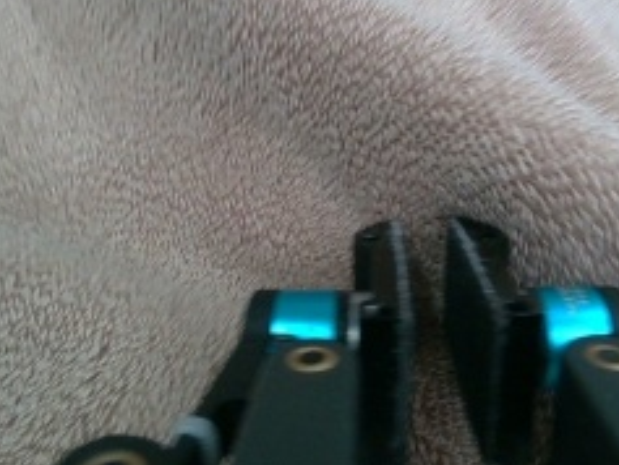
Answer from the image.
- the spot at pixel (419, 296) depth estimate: 4 inches.
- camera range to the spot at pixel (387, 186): 5 inches.
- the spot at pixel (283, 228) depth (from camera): 5 inches.
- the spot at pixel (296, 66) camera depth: 5 inches.
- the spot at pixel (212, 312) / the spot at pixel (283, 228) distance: 1 inch.
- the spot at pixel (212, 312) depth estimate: 4 inches.
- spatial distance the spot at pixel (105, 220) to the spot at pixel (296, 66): 2 inches.
